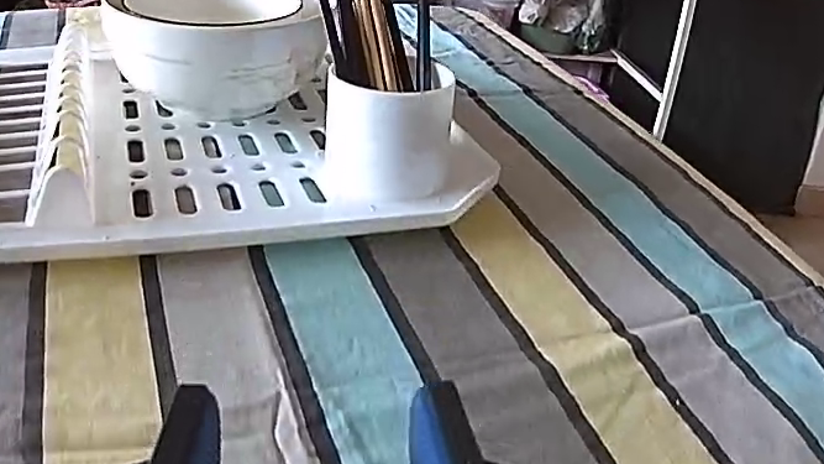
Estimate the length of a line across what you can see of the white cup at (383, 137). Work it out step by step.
True span ≈ 6.4 cm
Edge pixels: (326, 136), (448, 139)
Span in the image = √((448 − 326)² + (139 − 136)²) = 122 px
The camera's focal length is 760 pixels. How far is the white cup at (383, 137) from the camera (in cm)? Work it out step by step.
Depth = focal length × true span ÷ span in the image = 760 × 6.4 ÷ 122 = 39.9 cm
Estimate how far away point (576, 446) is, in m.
0.269
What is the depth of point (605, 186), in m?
0.459
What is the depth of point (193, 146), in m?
0.450
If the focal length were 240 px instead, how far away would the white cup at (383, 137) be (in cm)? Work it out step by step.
Depth = focal length × true span ÷ span in the image = 240 × 6.4 ÷ 122 = 12.6 cm
